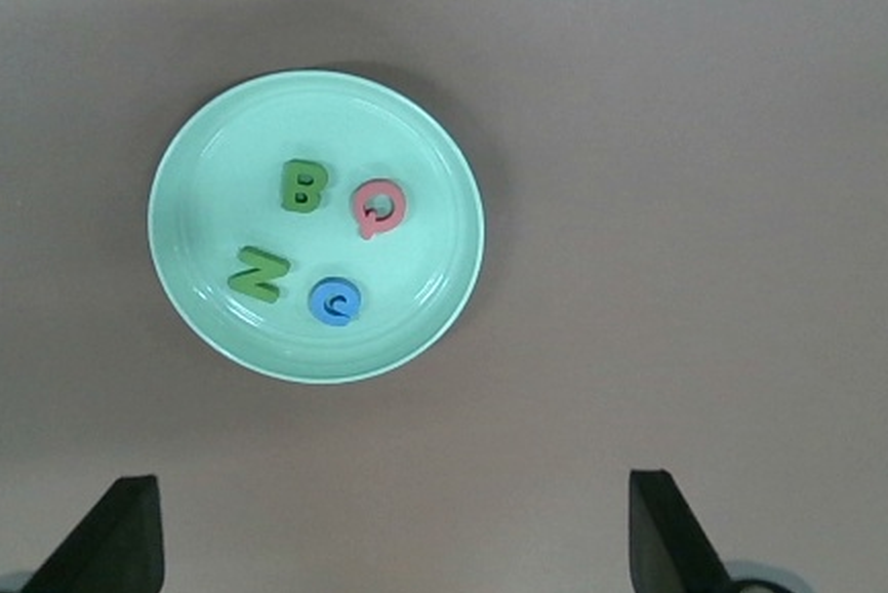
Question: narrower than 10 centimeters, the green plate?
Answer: No.

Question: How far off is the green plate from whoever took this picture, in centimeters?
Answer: 49.3

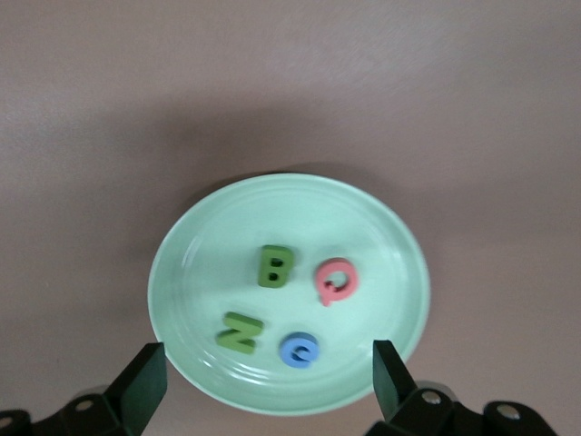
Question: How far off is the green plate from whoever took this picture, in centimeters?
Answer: 24.9

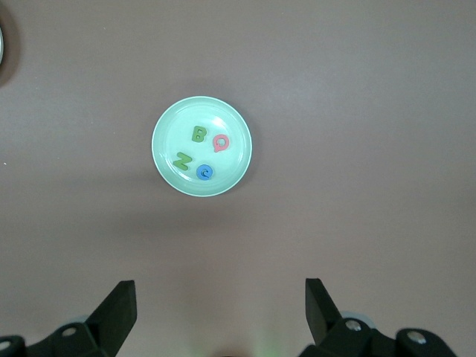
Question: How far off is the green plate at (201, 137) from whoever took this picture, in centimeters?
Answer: 58.6

